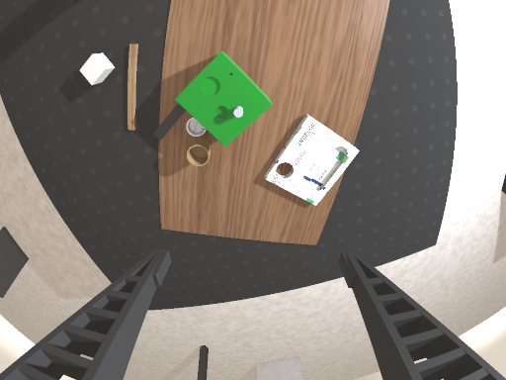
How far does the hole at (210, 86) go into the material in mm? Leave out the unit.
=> 3
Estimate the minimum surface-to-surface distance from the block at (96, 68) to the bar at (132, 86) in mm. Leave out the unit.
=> 28
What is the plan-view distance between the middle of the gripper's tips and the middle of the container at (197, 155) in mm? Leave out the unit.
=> 104
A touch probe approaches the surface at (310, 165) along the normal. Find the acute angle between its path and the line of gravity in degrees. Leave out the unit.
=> 0
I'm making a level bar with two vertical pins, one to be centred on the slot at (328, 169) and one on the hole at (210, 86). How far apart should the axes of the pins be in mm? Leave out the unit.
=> 248
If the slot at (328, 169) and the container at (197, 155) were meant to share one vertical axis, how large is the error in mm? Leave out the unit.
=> 229
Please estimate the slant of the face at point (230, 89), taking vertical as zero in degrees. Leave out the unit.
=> 90
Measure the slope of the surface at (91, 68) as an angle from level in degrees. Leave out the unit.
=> 0
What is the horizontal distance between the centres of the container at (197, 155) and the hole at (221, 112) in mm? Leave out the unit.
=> 85
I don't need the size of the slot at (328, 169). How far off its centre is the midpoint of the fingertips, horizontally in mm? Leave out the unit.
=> 183
